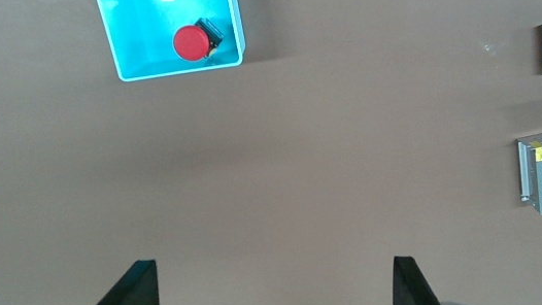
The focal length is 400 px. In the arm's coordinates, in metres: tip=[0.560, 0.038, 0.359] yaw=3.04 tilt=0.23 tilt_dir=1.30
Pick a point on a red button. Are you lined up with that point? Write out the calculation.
Red button: pixel (191, 39)
Spot straight below the gripper: (305, 76)
Gap right in the image ~ -0.120 m
Gap up in the image ~ 0.060 m
Image right, in the arm's axes = (cos(yaw), sin(yaw)) = (cos(3.04), sin(3.04)) = (-0.995, 0.101)
Image up, in the arm's axes = (-sin(yaw), cos(yaw)) = (-0.101, -0.995)
Move = gap right * image right + gap up * image up = -0.120 * (-0.995, 0.101) + 0.060 * (-0.101, -0.995) = (0.113, -0.072) m
Goal = tip + move = (0.560, 0.038) + (0.113, -0.072) = (0.673, -0.034) m
Distance to move = sqrt(0.113**2 + (-0.072)**2) = 0.134 m
Lined up (within 0.02 m)? 0.134 >= 0.02, so no
